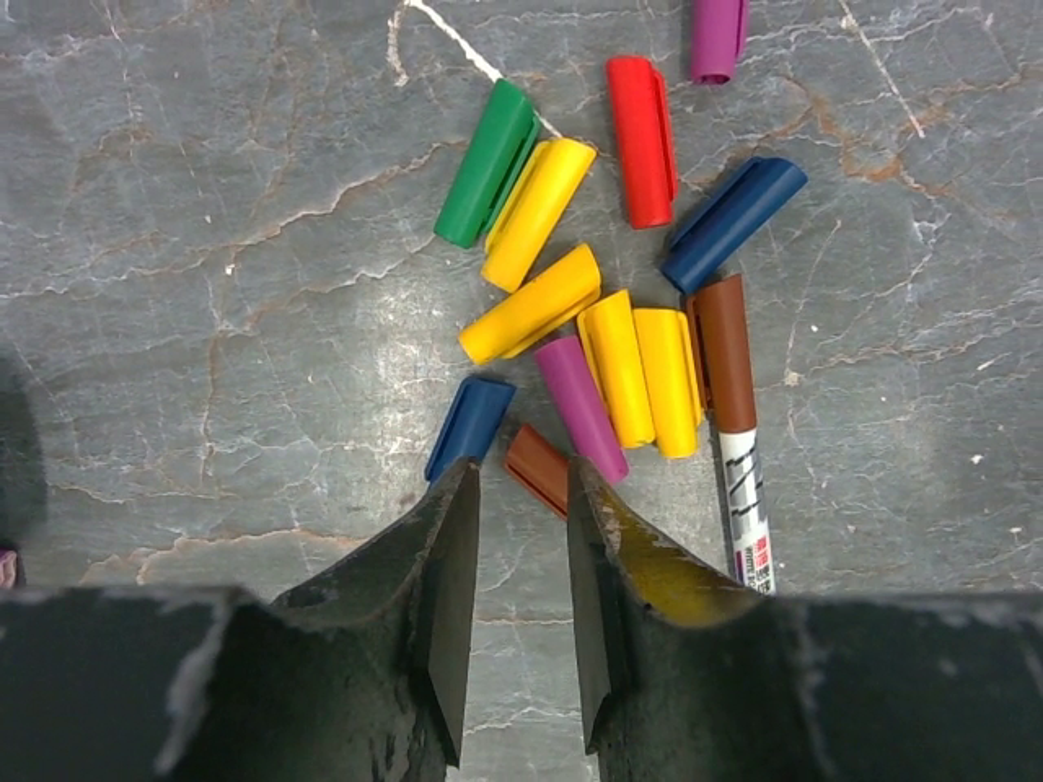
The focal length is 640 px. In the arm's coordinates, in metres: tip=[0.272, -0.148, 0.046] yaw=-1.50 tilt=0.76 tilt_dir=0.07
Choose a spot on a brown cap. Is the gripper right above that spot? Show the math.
Brown cap: at (538, 465)
Where the gripper would land: (522, 450)
Error right in the picture: about 0.004 m
Error up in the picture: about -0.004 m
Picture right, in the arm's axes = (cos(yaw), sin(yaw)) = (cos(-1.50), sin(-1.50)) = (0.071, -0.997)
Picture up, in the arm's axes = (-sin(yaw), cos(yaw)) = (0.997, 0.071)
Move = error right * picture right + error up * picture up = 0.004 * (0.071, -0.997) + (-0.004) * (0.997, 0.071) = (-0.004, -0.004) m
New position = tip + move = (0.272, -0.148) + (-0.004, -0.004) = (0.268, -0.152) m
Distance to move = sqrt((-0.004)^2 + (-0.004)^2) = 0.006 m
Lined up (within 0.02 m)? 0.006 < 0.02, so yes
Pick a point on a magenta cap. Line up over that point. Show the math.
Magenta cap: at (559, 359)
Where the gripper would land: (522, 450)
Error right in the picture: about 0.010 m
Error up in the picture: about 0.025 m
Picture right, in the arm's axes = (cos(yaw), sin(yaw)) = (cos(-1.50), sin(-1.50)) = (0.071, -0.997)
Picture up, in the arm's axes = (-sin(yaw), cos(yaw)) = (0.997, 0.071)
Move = error right * picture right + error up * picture up = 0.010 * (0.071, -0.997) + 0.025 * (0.997, 0.071) = (0.026, -0.008) m
New position = tip + move = (0.272, -0.148) + (0.026, -0.008) = (0.298, -0.156) m
Distance to move = sqrt(0.026^2 + (-0.008)^2) = 0.027 m
Lined up to begin with (within 0.02 m)? 0.027 >= 0.02, so no
